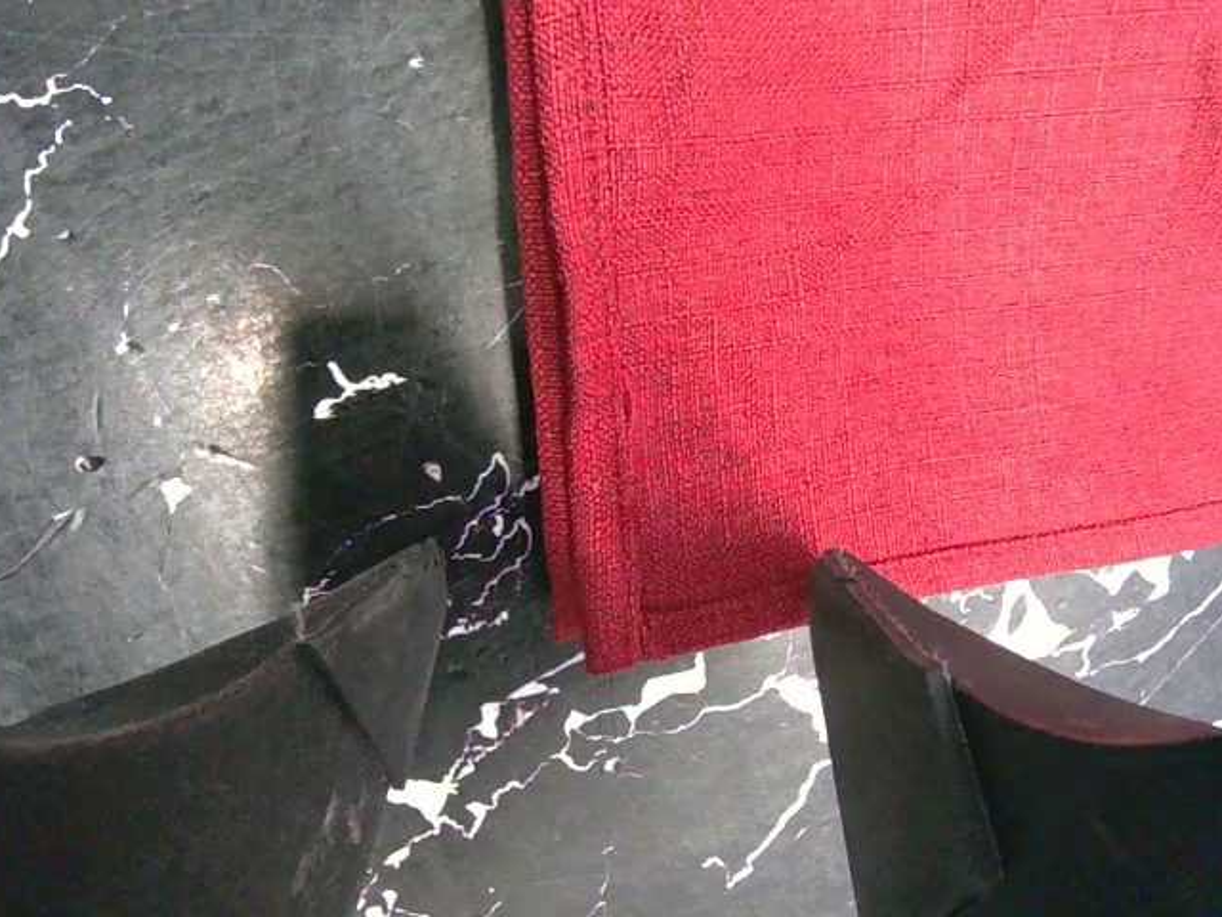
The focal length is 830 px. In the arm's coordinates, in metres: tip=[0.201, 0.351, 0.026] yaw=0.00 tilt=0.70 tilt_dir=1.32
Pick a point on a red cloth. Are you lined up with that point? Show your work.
Red cloth: pixel (997, 268)
Spot straight below the gripper: (620, 564)
Gap right in the image ≈ 0.074 m
Gap up in the image ≈ 0.052 m
Image right, in the arm's axes = (cos(yaw), sin(yaw)) = (cos(0.00), sin(0.00)) = (1.000, 0.000)
Image up, in the arm's axes = (-sin(yaw), cos(yaw)) = (0.000, 1.000)
Move = gap right * image right + gap up * image up = 0.074 * (1.000, 0.000) + 0.052 * (0.000, 1.000) = (0.074, 0.052) m
New position = tip + move = (0.201, 0.351) + (0.074, 0.052) = (0.275, 0.403) m
Length of the move = sqrt(0.074^2 + 0.052^2) = 0.090 m
Lined up (within 0.02 m)? 0.090 >= 0.02, so no
